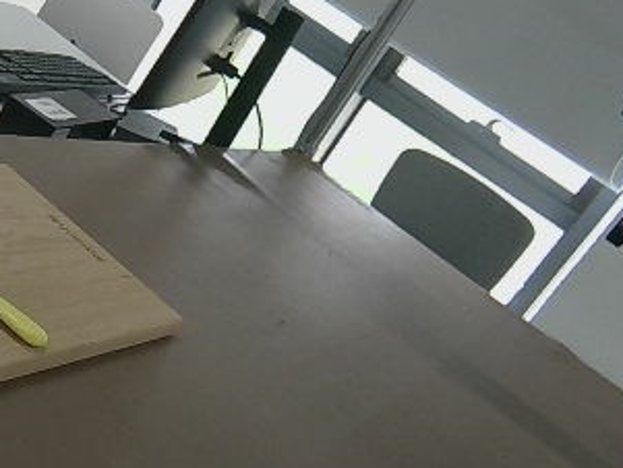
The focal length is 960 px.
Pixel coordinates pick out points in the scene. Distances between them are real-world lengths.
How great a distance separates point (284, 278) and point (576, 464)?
1.331 ft

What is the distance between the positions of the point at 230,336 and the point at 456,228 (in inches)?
72.55

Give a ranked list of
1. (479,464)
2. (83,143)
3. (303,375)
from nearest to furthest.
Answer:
(303,375), (479,464), (83,143)

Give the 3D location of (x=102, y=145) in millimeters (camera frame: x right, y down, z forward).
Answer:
(-254, -108, 1161)

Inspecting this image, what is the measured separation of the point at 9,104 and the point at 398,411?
65.0cm

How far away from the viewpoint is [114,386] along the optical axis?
2.271 feet

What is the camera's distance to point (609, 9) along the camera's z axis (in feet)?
8.993

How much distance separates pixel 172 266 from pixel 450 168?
5.968ft

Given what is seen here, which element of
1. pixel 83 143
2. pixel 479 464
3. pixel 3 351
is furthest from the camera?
pixel 83 143

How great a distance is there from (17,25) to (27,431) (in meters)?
1.424

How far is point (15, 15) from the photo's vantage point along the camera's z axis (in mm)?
1899

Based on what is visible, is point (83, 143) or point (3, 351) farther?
point (83, 143)

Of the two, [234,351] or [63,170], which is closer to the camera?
[234,351]

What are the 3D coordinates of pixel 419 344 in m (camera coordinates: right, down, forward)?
(0.132, 0.138, 1.219)

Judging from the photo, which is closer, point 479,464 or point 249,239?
point 479,464

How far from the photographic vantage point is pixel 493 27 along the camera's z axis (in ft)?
9.294

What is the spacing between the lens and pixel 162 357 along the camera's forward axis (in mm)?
780

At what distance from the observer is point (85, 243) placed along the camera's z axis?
84.3 centimetres

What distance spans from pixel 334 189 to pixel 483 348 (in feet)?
1.486

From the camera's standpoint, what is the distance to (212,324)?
899mm

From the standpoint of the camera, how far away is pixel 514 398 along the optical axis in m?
1.254

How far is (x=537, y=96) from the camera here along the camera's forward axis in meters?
2.814

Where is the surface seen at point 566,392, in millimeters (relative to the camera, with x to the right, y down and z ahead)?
(362, 229, 1435)
